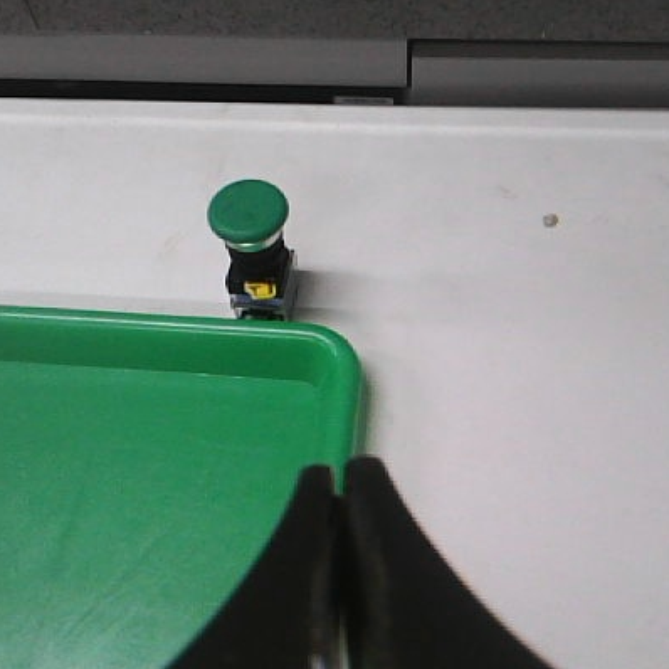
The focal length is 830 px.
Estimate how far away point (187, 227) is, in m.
0.49
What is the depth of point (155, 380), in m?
0.42
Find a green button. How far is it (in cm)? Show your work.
Pixel: (247, 210)
Edge pixels: (209, 211), (288, 211)
Size in pixels = 288 − 209 = 79 px
Real size ≈ 3.7 cm
Distance from the camera = focal length × real size ÷ size in pixels = 830 × 3.7 ÷ 79 = 38.9 cm
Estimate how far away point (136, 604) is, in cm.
35.9
